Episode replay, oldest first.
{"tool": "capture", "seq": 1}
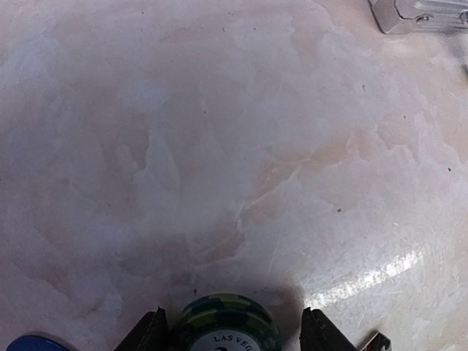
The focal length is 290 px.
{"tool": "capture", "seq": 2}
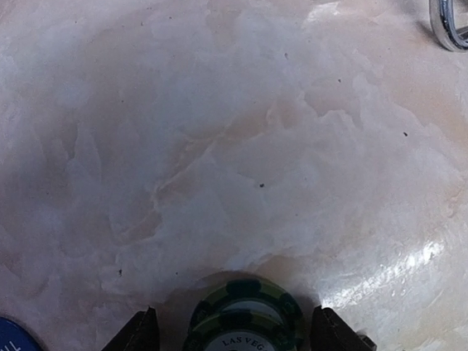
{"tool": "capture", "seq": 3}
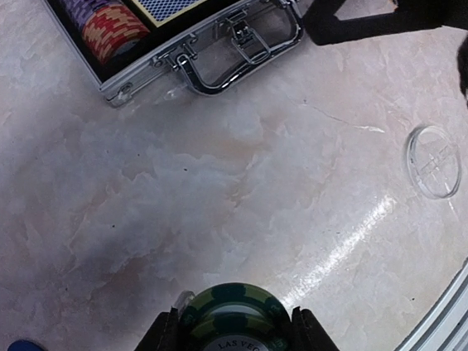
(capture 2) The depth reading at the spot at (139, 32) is 10.6 centimeters.
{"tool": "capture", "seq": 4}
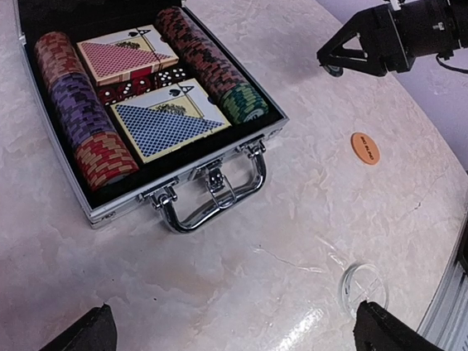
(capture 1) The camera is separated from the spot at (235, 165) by 10.2 centimeters.
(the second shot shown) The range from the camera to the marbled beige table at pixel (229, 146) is 10.2 centimeters.
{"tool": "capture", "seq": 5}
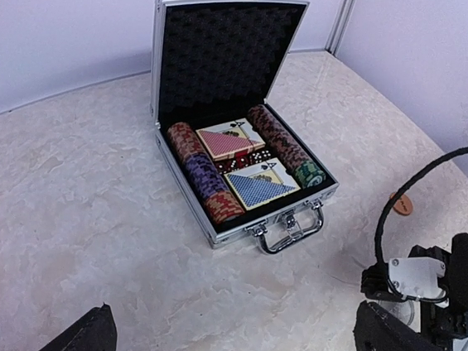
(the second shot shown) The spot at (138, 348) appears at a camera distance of 7.2 centimeters.
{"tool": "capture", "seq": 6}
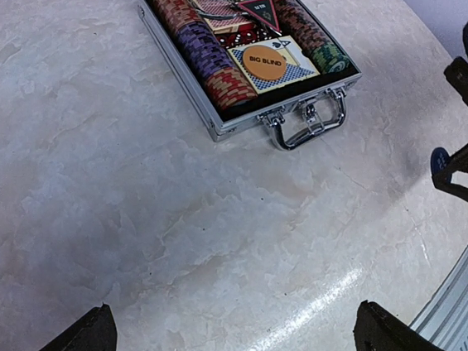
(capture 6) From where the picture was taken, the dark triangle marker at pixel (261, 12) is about 31.1 centimeters away.
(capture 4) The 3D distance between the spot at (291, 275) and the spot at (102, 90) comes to 23.7 centimeters.
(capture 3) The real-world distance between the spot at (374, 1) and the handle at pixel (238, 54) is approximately 16.1 centimeters.
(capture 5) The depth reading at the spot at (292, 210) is 36.8 centimeters.
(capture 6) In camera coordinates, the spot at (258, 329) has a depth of 23.0 centimeters.
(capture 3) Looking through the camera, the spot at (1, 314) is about 16.2 centimeters away.
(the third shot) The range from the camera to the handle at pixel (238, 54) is 20.7 centimeters.
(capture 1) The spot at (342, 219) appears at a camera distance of 10.4 centimeters.
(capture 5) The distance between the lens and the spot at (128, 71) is 58.7 centimeters.
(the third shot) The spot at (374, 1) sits 23.2 centimeters from the camera.
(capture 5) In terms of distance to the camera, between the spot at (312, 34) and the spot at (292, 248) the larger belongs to the spot at (312, 34).
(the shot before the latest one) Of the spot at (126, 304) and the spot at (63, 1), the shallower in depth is the spot at (126, 304).
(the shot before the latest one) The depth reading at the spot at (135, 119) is 48.4 centimeters.
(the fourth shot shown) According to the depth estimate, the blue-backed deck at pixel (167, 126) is 23.9 centimeters from the camera.
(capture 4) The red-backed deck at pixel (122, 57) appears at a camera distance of 25.8 centimeters.
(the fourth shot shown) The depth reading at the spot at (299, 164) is 30.5 centimeters.
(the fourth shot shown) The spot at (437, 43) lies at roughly 20.8 centimeters from the camera.
